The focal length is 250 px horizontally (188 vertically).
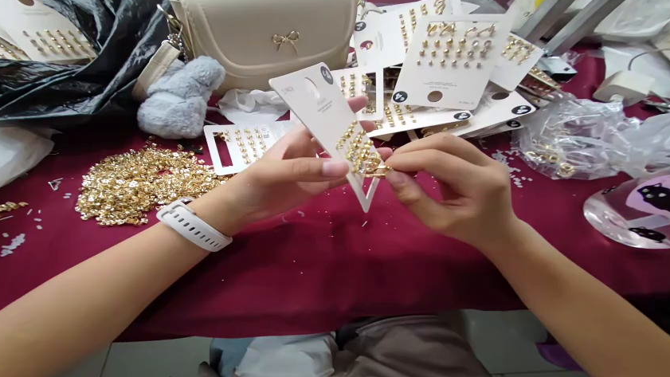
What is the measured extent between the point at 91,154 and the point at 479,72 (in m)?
0.402

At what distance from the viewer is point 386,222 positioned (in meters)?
0.244

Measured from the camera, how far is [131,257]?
0.137m

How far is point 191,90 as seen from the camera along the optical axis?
9.75 inches

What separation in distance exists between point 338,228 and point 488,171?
12.9cm

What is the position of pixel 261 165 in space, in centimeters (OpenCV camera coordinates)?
(-4.1, -1.6, 13.6)

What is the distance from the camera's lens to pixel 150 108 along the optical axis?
0.242m

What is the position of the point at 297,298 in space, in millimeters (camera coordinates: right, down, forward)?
(-29, 113, 183)

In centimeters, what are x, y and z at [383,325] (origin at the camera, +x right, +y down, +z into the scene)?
(6.4, 24.4, 32.7)

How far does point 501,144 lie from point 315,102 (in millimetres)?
289

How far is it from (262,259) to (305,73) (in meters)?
0.175

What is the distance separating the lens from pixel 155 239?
5.76 inches

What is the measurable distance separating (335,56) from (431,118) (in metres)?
0.163

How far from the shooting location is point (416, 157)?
0.493 feet

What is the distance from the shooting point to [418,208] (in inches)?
6.22

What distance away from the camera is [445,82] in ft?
0.926

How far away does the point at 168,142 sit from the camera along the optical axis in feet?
0.869
